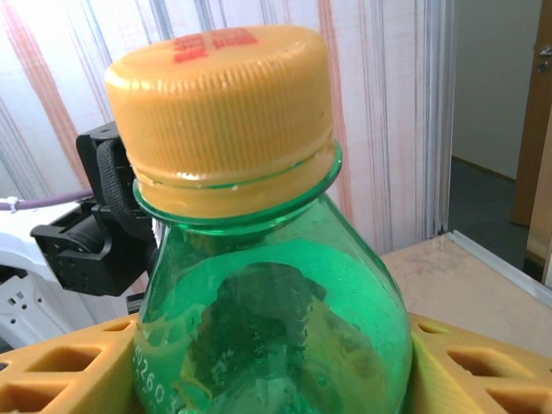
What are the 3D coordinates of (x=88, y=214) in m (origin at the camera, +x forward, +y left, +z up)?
(0.283, 0.156, -0.008)

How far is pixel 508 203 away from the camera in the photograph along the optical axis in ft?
7.746

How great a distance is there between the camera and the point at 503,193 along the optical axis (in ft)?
8.159

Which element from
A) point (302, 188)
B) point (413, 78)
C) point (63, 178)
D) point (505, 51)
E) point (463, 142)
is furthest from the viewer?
point (463, 142)

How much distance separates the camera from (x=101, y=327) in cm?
8.0

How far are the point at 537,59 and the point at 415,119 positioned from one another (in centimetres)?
127.4

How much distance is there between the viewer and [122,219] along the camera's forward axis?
0.218 m

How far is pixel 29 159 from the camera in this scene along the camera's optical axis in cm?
62.2

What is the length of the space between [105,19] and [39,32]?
0.348ft

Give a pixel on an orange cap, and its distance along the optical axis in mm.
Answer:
[220, 113], 48 mm

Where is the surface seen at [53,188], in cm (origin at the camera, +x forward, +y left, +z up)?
(65.2, 42.7, 3.2)

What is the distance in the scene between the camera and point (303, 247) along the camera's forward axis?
61 mm

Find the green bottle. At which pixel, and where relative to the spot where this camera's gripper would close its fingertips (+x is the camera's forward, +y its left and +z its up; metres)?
[268, 328], offset (-0.036, 0.002, 0.013)

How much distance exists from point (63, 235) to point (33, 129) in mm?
472

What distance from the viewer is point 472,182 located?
2716mm

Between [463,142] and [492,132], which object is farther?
[463,142]

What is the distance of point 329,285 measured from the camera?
2.41 inches

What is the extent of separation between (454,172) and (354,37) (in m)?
2.647

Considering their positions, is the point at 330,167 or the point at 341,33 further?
the point at 341,33
